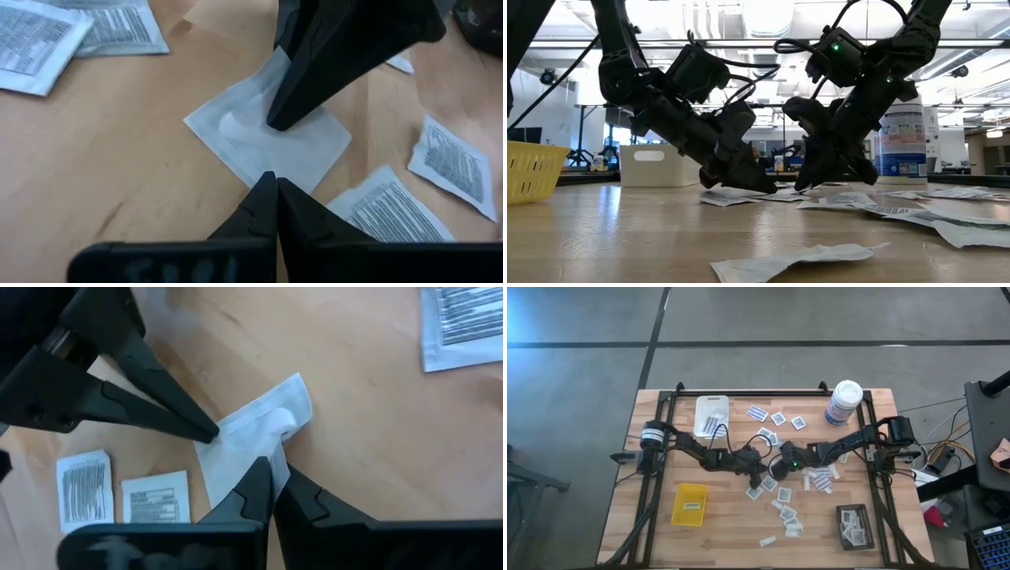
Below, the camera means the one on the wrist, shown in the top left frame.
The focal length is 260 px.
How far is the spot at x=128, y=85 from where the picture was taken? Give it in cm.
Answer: 11.8 centimeters, roughly.
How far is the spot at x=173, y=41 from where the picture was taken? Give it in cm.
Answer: 14.1 centimeters, roughly.
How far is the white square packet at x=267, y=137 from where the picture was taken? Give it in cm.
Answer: 12.5 centimeters, roughly.
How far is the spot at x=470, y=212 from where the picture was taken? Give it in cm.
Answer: 13.8 centimeters, roughly.
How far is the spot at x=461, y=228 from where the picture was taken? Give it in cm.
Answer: 13.0 centimeters, roughly.
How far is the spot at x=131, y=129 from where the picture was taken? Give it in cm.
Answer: 10.7 centimeters, roughly.
